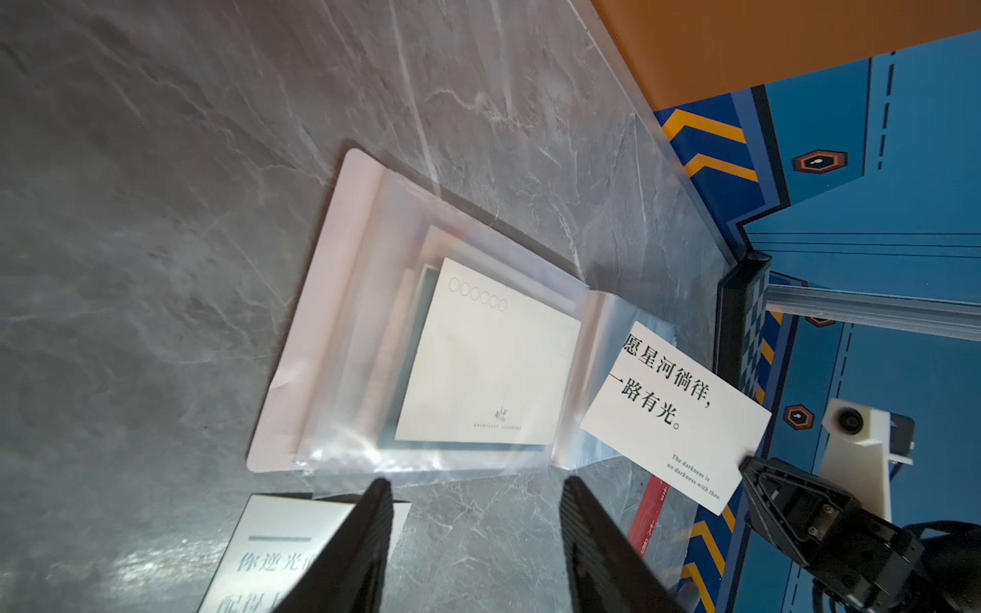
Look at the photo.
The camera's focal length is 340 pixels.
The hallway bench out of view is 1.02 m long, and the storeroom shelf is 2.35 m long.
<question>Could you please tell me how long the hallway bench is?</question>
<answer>1.02 m</answer>
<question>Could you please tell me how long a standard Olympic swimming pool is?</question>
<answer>50 metres</answer>
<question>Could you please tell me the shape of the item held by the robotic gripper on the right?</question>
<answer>It is rectangular.</answer>
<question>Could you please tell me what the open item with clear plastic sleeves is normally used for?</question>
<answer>Storing cards or photos</answer>
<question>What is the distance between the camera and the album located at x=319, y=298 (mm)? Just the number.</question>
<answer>160</answer>
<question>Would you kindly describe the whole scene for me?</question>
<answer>An open album with clear sleeves lies on a grey marbled surface, with a pale card on top of it. A robotic gripper on the right holds another card with Chinese and English text, and a further printed card lies near the bottom edge. Blue panels with yellow chevrons and an orange area fill the right side, and two dark gripper fingers reach in from the bottom.</answer>
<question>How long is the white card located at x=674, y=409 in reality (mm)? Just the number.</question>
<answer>133</answer>
